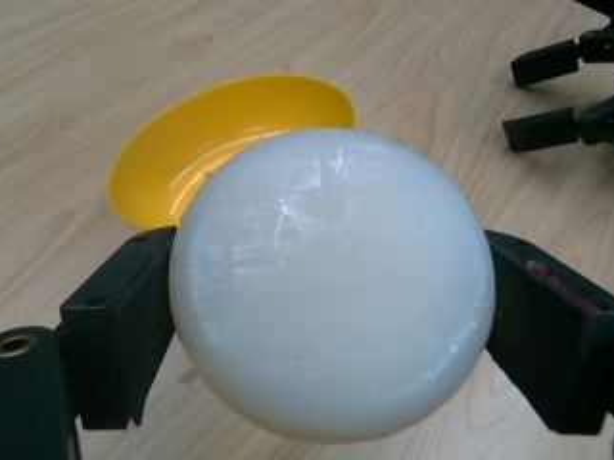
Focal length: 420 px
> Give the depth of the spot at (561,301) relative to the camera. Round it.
Around 7 centimetres.
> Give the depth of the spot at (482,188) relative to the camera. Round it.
Around 27 centimetres.
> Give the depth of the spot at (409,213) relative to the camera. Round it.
Around 8 centimetres.
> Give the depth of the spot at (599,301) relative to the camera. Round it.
Around 7 centimetres.
